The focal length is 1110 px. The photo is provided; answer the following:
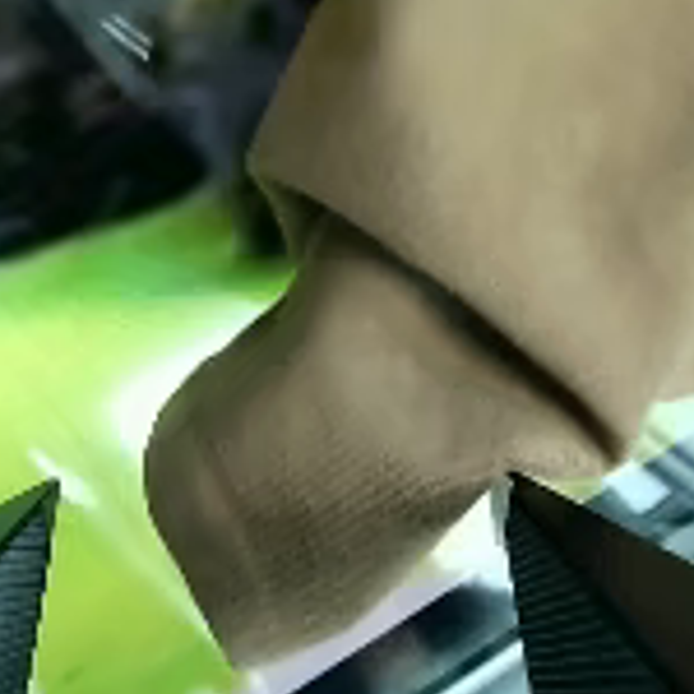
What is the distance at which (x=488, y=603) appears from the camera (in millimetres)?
373

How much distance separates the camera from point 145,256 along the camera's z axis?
0.22m

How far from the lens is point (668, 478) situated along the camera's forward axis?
0.39 metres

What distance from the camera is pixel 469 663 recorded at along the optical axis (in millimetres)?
381

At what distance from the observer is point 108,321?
0.23 m

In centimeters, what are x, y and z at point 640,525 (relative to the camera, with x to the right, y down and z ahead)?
(10.3, 6.3, 39.7)

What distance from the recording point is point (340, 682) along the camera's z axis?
1.157 feet

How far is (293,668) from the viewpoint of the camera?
1.107ft

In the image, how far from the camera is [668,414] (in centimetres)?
37.1

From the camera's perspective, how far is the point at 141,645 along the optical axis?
0.956ft
